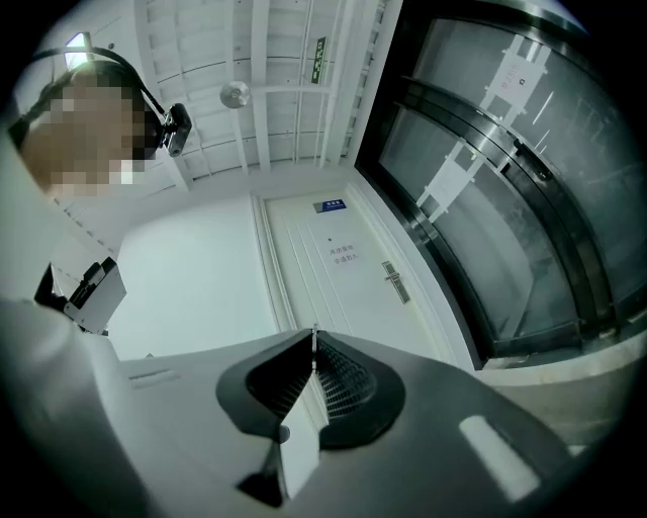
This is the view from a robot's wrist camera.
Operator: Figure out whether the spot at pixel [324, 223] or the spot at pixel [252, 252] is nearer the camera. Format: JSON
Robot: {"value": "spot at pixel [252, 252]"}
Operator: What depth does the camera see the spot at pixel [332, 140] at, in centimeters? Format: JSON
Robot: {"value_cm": 133.1}
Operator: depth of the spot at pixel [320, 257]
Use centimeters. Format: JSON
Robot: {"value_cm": 104.6}
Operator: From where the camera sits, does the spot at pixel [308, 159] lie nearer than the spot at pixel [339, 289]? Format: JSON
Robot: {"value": false}
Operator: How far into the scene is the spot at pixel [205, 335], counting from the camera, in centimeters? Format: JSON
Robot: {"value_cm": 66.7}
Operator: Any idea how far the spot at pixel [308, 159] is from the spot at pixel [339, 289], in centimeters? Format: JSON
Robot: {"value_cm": 150.3}
